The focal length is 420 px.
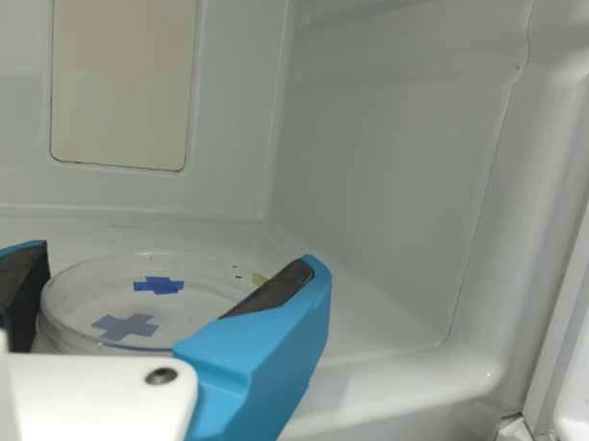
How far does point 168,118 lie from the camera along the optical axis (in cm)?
36.1

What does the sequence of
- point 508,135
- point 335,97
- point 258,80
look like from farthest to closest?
point 258,80 > point 335,97 > point 508,135

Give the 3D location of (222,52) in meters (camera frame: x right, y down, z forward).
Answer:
(-0.062, -0.146, 0.365)

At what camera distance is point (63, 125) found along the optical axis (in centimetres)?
32.9

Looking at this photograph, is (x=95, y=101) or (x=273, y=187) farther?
(x=273, y=187)

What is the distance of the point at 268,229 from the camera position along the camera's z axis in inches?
15.11

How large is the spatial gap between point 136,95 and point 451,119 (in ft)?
0.82

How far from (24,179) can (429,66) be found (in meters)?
0.30

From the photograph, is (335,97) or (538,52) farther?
(335,97)

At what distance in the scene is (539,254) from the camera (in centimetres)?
17.8

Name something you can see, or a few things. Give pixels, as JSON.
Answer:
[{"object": "clear petri dish", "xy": [86, 296]}]

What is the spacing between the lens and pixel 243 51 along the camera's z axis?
372 mm

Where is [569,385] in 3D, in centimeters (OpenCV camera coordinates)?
(9.7, 5.9, 14.9)

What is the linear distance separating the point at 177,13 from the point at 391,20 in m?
0.18

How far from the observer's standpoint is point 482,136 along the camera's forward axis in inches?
7.93

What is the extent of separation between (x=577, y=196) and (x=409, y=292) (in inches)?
3.93

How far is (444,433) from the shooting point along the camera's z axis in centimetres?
17.9

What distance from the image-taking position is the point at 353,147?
296 mm
